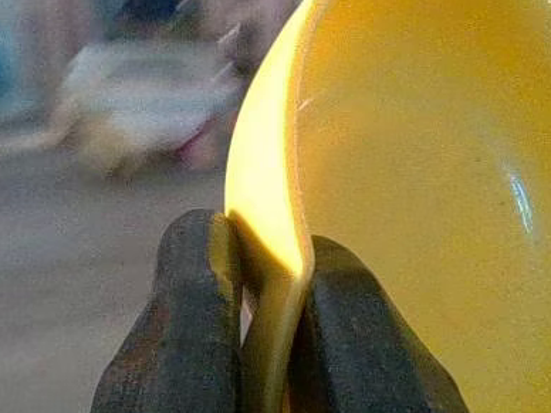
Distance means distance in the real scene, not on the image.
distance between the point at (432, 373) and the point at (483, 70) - 4.4 in
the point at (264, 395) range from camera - 2.8 in
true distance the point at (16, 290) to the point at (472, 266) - 8.1 in
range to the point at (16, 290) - 10.4 in
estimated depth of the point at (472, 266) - 6.3 in
